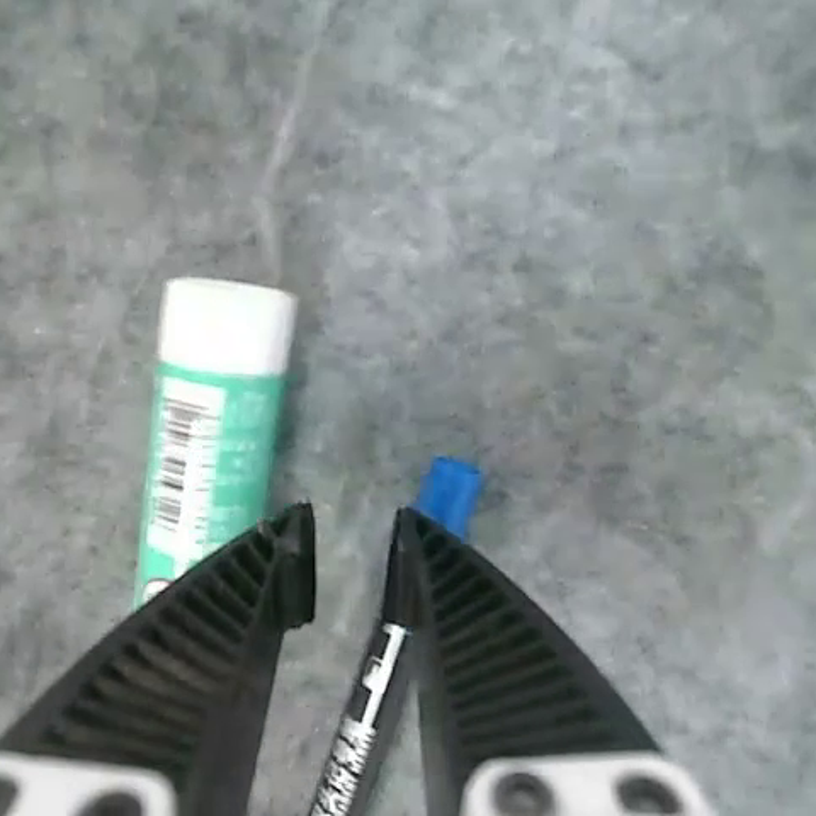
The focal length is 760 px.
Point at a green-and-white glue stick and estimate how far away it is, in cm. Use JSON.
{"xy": [213, 442], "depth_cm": 12.3}
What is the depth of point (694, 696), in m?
0.14
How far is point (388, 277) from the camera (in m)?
0.13
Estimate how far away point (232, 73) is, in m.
0.13
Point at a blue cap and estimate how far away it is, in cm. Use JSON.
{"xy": [449, 492], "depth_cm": 13.0}
